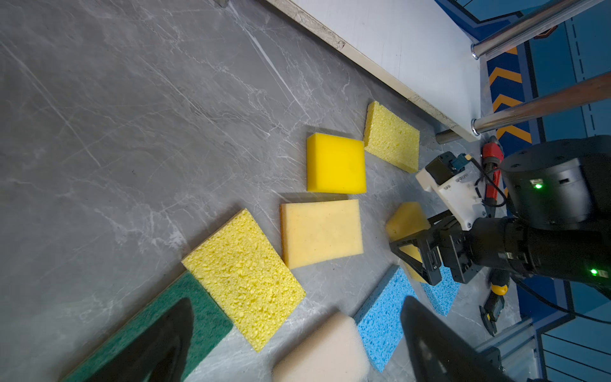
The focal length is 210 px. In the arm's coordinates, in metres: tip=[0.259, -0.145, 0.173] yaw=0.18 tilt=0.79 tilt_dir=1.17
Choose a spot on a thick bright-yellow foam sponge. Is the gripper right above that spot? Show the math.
Thick bright-yellow foam sponge: pixel (234, 263)
Where the gripper would land: (232, 262)
Gap right in the image ≈ 0.002 m
Gap up in the image ≈ -0.001 m
Image right, in the arm's axes = (cos(yaw), sin(yaw)) = (cos(0.18), sin(0.18)) = (0.984, 0.179)
Image up, in the arm's axes = (-sin(yaw), cos(yaw)) = (-0.179, 0.984)
Move = gap right × image right + gap up × image up = 0.002 × (0.984, 0.179) + (-0.001) × (-0.179, 0.984) = (0.002, -0.001) m
Goal = tip + move = (0.259, -0.145) + (0.002, -0.001) = (0.261, -0.146) m
Length of the move = √(0.002² + (-0.001)²) = 0.002 m
Lined up (within 0.02 m)? 0.002 < 0.02, so yes
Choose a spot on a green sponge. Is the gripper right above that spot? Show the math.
Green sponge: pixel (213, 325)
Where the gripper would land: (232, 262)
Gap right in the image ≈ -0.016 m
Gap up in the image ≈ -0.052 m
Image right, in the arm's axes = (cos(yaw), sin(yaw)) = (cos(0.18), sin(0.18)) = (0.984, 0.179)
Image up, in the arm's axes = (-sin(yaw), cos(yaw)) = (-0.179, 0.984)
Move = gap right × image right + gap up × image up = -0.016 × (0.984, 0.179) + (-0.052) × (-0.179, 0.984) = (-0.006, -0.054) m
Goal = tip + move = (0.259, -0.145) + (-0.006, -0.054) = (0.253, -0.199) m
Length of the move = √((-0.006)² + (-0.054)²) = 0.054 m
Lined up (within 0.02 m)? 0.054 ≥ 0.02, so no
